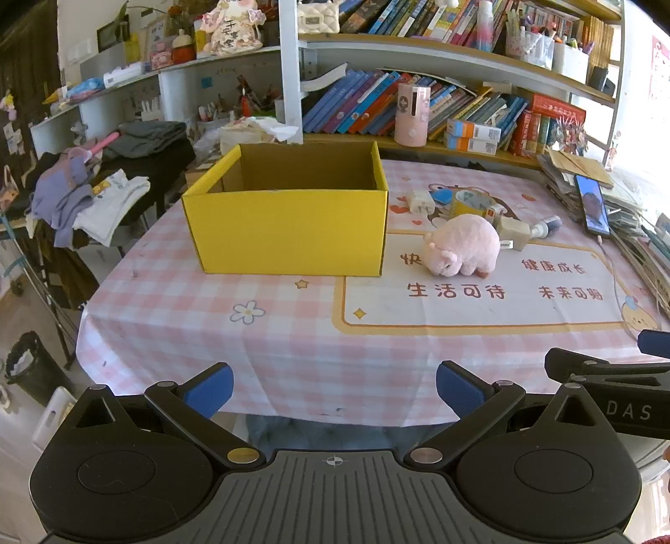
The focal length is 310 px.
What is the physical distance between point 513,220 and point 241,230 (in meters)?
0.407

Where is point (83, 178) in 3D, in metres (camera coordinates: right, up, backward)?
(-0.695, 0.304, -0.608)

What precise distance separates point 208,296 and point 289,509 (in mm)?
361

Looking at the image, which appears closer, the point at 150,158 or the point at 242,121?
the point at 242,121

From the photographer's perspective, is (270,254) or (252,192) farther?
(270,254)

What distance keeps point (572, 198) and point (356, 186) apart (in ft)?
1.769

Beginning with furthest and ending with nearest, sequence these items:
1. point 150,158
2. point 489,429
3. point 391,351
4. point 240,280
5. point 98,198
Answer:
1. point 150,158
2. point 98,198
3. point 240,280
4. point 391,351
5. point 489,429

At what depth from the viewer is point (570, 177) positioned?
54.7 centimetres

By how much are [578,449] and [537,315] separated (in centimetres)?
35.9

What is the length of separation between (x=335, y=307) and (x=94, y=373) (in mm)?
425

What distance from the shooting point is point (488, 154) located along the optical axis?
2.405ft

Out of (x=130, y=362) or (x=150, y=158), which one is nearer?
(x=130, y=362)

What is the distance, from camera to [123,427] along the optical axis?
0.199ft

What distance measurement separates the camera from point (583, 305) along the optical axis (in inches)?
13.95

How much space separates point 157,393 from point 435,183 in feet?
2.228

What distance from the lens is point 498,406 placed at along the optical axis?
0.076 meters

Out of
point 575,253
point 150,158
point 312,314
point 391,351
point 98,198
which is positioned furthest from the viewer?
point 150,158

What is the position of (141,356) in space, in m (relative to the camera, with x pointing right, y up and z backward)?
(-0.280, -0.096, -0.379)

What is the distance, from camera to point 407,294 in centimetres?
37.2

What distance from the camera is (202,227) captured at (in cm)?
35.5

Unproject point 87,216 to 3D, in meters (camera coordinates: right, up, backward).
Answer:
(-0.570, 0.168, -0.534)

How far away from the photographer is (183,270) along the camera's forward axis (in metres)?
0.410

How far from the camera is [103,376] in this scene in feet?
1.337
